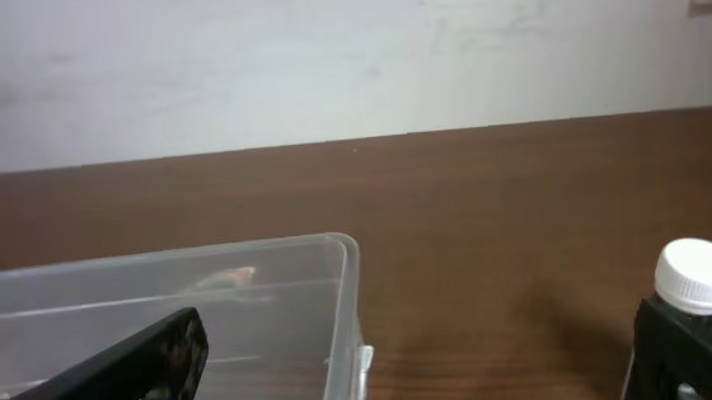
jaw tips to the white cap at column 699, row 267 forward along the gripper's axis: 0.075 metres
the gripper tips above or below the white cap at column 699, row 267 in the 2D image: Below
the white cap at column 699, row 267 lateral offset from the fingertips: Right: 0.128 metres
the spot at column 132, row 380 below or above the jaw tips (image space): Below
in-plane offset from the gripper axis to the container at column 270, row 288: Left: 0.088 metres, down: 0.106 metres
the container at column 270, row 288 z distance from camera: 0.269 metres
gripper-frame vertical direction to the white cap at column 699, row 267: Down
